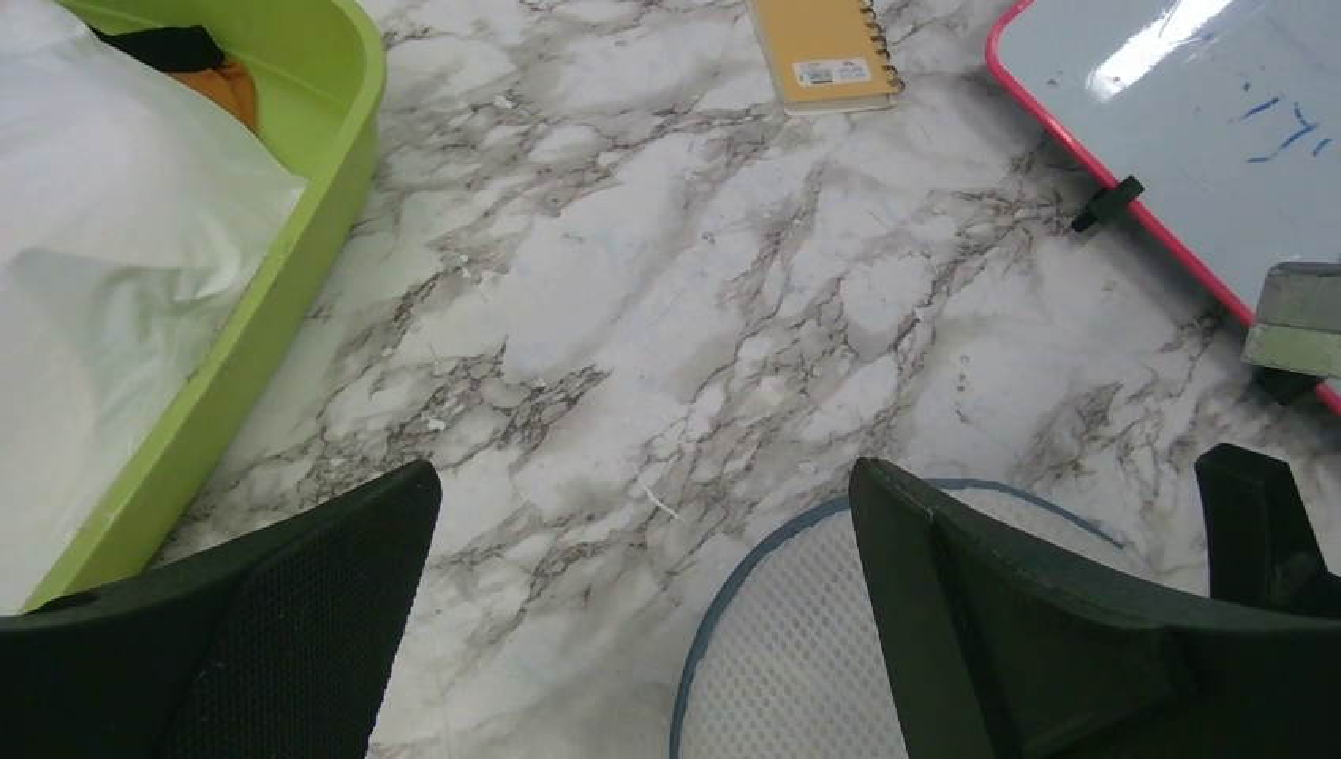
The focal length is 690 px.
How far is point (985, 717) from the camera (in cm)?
8.7
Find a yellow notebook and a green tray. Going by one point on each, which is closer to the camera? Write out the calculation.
Yellow notebook: pixel (821, 38), depth ~ 45.8 cm
Green tray: pixel (304, 43), depth ~ 35.5 cm
Depths: 35.5 < 45.8
Answer: green tray
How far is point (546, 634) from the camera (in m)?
0.318
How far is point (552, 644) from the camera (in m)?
0.317
